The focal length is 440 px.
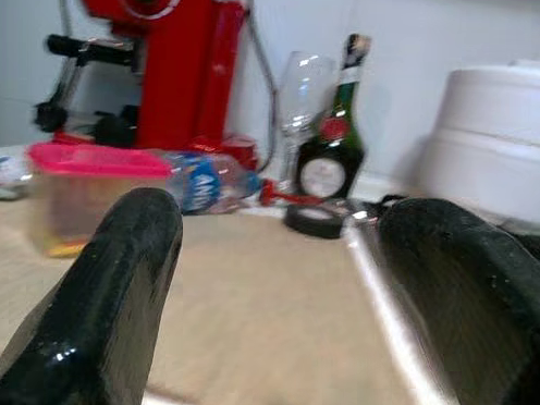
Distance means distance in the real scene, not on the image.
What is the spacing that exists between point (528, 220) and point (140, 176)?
43.6 cm

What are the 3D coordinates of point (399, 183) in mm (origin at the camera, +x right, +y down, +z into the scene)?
(223, -33, 760)

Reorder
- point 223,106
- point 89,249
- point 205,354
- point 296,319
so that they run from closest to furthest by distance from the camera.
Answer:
point 89,249 → point 205,354 → point 296,319 → point 223,106

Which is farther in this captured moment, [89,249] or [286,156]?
[286,156]

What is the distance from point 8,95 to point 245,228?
628 millimetres

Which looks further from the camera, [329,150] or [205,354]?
[329,150]

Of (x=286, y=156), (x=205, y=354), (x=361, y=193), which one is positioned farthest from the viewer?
(x=361, y=193)

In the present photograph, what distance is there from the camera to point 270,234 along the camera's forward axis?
18.25 inches

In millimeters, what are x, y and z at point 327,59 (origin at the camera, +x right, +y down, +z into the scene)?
(80, -198, 602)

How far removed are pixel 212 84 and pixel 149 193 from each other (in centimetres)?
48.8

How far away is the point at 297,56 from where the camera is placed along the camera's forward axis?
593mm

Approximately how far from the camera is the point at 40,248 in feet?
0.988

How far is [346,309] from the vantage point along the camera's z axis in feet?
1.047

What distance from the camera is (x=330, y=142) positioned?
631 mm

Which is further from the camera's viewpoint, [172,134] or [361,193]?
[361,193]

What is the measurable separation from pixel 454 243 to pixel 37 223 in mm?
305

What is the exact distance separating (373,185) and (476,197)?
24.5cm

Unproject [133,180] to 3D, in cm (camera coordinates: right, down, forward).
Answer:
(-9.9, -1.6, 31.4)

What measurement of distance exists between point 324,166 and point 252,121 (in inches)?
6.93

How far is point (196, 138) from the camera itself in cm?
55.1

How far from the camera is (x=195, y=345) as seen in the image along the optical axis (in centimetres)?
23.3

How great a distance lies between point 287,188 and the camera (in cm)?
64.6

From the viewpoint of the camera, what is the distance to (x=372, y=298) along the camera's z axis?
349 millimetres
